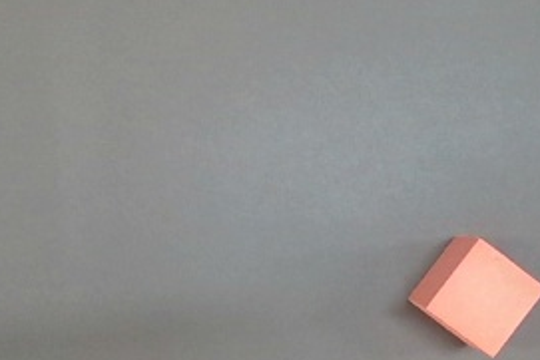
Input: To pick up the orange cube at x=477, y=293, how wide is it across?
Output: 7.1 cm
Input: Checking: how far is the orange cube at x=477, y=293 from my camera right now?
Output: 52.9 cm
